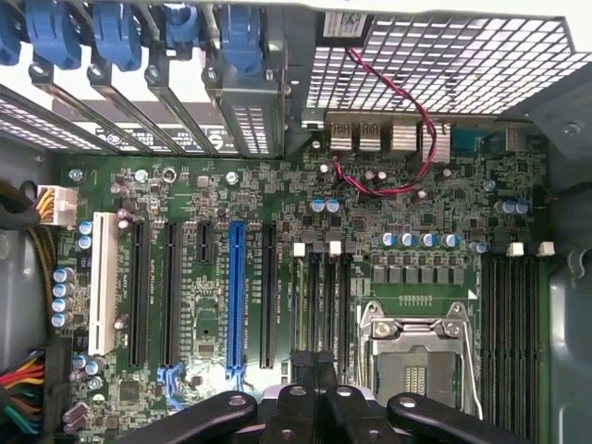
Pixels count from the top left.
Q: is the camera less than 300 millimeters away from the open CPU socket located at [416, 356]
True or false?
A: True.
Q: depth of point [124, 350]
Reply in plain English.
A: It's about 231 millimeters away.
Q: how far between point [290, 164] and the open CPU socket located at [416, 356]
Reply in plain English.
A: approx 149 millimeters
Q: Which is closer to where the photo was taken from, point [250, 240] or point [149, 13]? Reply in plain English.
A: It looks like point [149, 13] is nearer.
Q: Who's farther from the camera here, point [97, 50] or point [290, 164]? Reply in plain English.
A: It would be point [290, 164].
